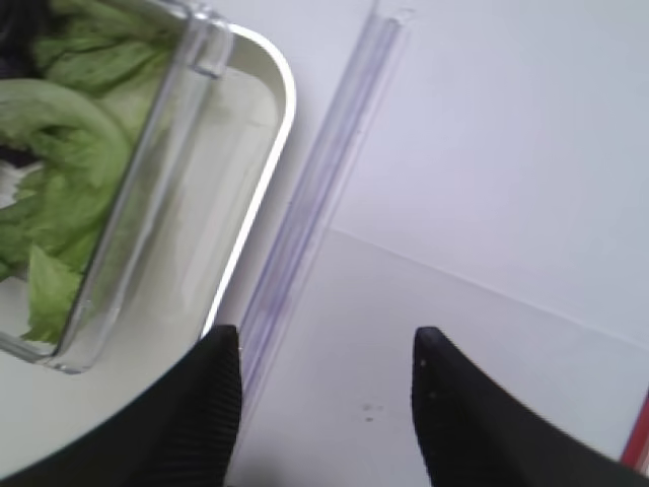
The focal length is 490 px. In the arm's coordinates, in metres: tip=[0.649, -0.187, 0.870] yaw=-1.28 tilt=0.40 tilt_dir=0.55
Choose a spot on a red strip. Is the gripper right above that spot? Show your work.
Red strip: at (632, 457)
Going straight down, the gripper lands at: (349, 305)
Error right in the image ≈ 0.118 m
Error up in the image ≈ -0.060 m
Image right, in the arm's axes = (cos(yaw), sin(yaw)) = (cos(-1.28), sin(-1.28)) = (0.287, -0.958)
Image up, in the arm's axes = (-sin(yaw), cos(yaw)) = (0.958, 0.287)
Move = error right · image right + error up · image up = 0.118 · (0.287, -0.958) + (-0.060) · (0.958, 0.287) = (-0.024, -0.130) m
Goal = tip + move = (0.649, -0.187) + (-0.024, -0.130) = (0.625, -0.317) m
Length of the move = √((-0.024)² + (-0.130)²) = 0.132 m
Lined up (within 0.02 m)? 0.132 ≥ 0.02, so no
